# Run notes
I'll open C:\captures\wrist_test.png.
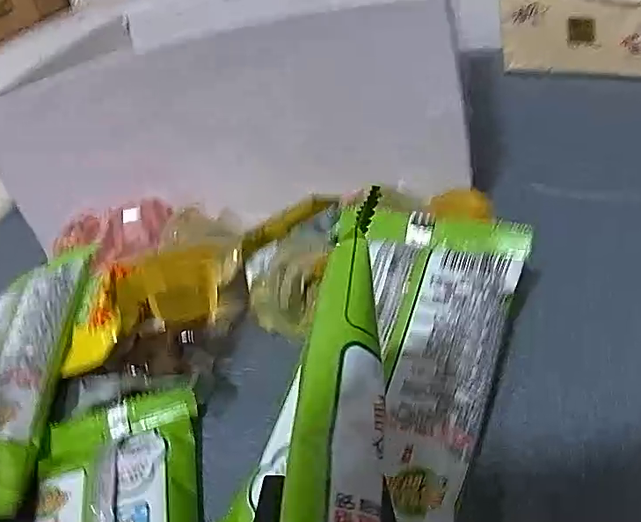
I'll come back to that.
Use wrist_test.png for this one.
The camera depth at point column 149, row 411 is 7.6 inches.
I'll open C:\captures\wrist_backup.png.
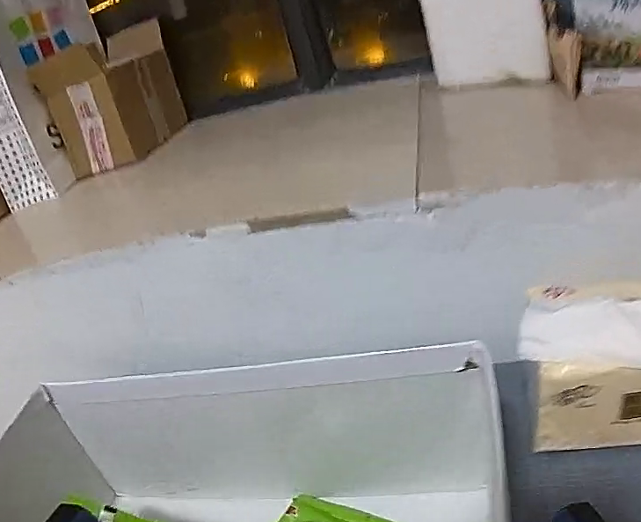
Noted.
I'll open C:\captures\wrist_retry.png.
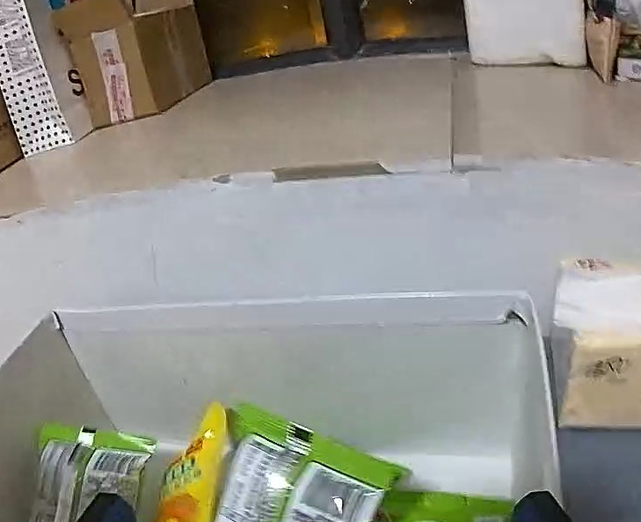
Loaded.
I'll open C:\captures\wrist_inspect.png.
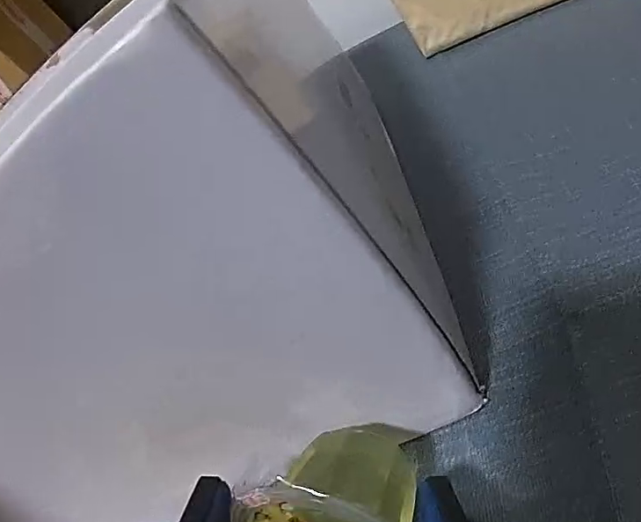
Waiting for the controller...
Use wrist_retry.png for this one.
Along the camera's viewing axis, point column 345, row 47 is 34.5 inches out.
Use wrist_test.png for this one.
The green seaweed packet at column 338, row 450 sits 3.1 inches from the camera.
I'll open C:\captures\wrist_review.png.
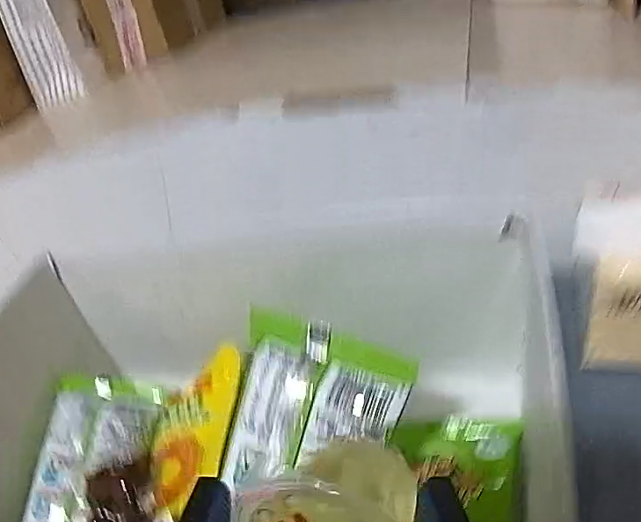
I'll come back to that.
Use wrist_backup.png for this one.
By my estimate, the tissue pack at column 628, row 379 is 10.7 inches from the camera.
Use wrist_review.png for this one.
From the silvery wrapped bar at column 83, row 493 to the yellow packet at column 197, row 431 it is 2.9 inches.
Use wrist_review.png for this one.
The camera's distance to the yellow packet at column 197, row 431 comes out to 10.7 inches.
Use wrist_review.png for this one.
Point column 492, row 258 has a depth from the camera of 9.4 inches.
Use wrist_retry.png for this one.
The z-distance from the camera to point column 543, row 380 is 7.4 inches.
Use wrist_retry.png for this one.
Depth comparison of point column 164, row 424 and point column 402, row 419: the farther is point column 164, row 424.
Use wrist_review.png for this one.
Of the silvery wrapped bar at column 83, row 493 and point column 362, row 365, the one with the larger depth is the silvery wrapped bar at column 83, row 493.
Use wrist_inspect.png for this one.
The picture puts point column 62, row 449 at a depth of 5.0 inches.
